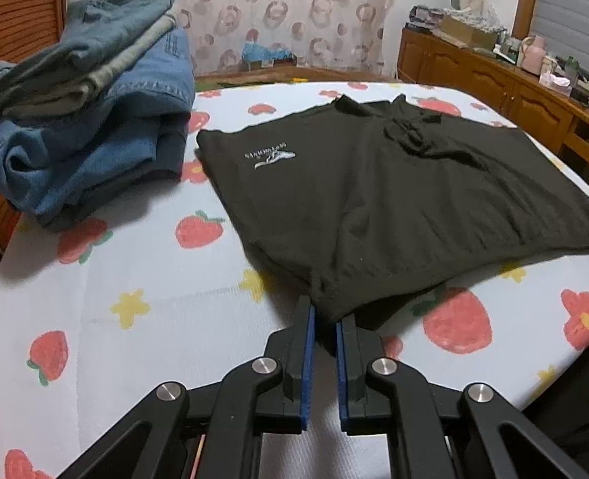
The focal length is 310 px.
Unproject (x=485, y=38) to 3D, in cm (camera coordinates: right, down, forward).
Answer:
(116.2, -126.7, 136.6)

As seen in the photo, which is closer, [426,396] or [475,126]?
[426,396]

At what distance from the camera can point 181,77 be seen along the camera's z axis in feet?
0.746

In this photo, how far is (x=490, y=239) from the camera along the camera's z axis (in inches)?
7.94

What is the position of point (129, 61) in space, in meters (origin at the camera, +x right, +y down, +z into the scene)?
(-0.139, -0.142, 0.198)

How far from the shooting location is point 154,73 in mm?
207

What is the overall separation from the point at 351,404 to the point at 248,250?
0.474 ft

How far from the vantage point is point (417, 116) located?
0.354 meters

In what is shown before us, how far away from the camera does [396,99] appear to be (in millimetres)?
390

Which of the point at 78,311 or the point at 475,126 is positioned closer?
the point at 78,311

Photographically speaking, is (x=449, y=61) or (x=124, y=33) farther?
(x=449, y=61)

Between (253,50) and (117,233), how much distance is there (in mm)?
2164

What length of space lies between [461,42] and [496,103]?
20.99 inches

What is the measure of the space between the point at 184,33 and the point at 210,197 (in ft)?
0.767

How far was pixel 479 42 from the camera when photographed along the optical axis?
1388mm

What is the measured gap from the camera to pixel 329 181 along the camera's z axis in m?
0.249

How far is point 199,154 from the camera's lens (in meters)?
0.291

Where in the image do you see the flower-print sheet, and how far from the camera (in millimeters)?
[142, 305], 168 millimeters
